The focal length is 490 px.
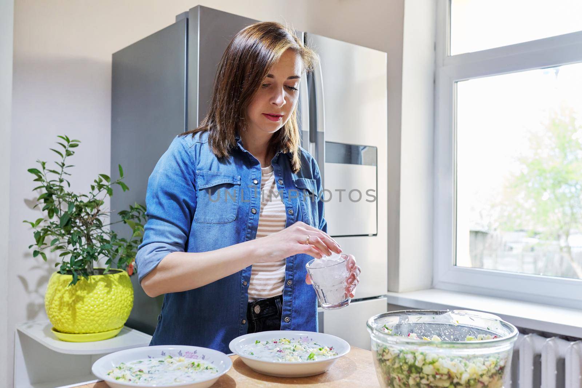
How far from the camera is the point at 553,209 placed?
7.16ft

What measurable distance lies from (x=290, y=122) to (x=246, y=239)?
1.19 feet

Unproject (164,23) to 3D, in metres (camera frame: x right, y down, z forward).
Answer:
(-0.56, -0.75, 2.19)

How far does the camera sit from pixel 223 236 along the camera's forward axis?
3.92 ft

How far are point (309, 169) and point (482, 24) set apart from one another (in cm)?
155

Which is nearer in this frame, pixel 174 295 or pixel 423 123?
pixel 174 295

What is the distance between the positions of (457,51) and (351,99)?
83 cm

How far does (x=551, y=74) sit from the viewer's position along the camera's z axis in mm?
2184

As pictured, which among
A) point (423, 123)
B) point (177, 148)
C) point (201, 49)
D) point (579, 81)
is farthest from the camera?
point (423, 123)

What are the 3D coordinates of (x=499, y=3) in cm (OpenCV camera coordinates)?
(100, -91, 237)

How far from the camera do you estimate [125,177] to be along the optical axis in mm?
1948

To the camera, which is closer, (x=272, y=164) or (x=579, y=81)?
(x=272, y=164)

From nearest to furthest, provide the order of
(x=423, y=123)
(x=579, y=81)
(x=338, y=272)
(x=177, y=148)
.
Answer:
(x=338, y=272) < (x=177, y=148) < (x=579, y=81) < (x=423, y=123)

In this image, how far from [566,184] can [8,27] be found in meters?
2.22

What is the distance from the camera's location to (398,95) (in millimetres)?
2486

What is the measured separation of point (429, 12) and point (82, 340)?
2230 millimetres

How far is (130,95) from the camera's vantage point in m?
1.92

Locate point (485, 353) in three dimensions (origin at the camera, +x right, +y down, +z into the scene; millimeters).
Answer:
(271, 223, 690)

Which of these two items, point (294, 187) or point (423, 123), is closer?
point (294, 187)

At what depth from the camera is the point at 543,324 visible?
1816 millimetres

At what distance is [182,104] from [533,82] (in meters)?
1.60

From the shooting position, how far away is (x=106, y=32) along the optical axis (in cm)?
203

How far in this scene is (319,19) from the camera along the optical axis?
115 inches
